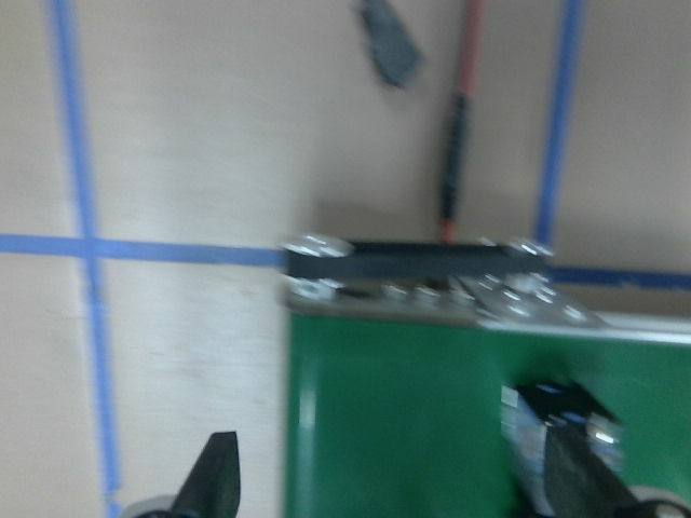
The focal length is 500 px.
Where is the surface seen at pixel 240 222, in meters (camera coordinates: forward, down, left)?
(0.262, -0.020, 0.057)

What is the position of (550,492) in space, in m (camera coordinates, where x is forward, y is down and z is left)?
(0.142, 0.066, -0.057)

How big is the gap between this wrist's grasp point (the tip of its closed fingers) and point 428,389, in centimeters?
5.6

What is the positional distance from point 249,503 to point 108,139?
226 mm

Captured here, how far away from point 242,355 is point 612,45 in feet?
0.824

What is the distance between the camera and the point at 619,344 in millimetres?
210

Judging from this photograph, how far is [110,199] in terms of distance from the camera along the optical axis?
0.842 ft

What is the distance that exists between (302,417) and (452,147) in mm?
148

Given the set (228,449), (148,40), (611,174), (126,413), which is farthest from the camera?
(126,413)

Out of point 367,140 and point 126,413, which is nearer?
point 367,140

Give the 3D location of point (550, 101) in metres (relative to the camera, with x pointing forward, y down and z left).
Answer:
(0.253, -0.080, -0.102)

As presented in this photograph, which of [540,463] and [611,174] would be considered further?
[611,174]

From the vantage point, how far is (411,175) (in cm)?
25.9

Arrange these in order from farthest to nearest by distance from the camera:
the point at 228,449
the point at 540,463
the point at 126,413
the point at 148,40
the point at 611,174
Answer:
the point at 126,413 → the point at 611,174 → the point at 148,40 → the point at 540,463 → the point at 228,449

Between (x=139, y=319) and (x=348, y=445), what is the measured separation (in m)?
0.137

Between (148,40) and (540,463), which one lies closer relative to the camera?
(540,463)

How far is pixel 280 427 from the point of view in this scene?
29.5 cm

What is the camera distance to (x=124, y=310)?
0.896 ft

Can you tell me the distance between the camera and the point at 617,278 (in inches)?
10.98

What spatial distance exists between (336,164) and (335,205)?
0.069 feet

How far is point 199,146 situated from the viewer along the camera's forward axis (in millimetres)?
251

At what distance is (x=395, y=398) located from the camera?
0.213m

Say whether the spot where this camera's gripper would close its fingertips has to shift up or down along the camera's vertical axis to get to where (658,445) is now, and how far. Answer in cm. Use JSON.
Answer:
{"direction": "down", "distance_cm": 2.5}

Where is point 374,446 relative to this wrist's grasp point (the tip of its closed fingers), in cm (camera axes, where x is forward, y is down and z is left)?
(5.8, 2.3, 0.1)

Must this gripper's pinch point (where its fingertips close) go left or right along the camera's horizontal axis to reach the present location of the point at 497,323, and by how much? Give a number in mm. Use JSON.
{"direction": "right", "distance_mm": 50}

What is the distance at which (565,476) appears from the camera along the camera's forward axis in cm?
13.1

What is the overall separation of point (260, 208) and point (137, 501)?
0.652 ft
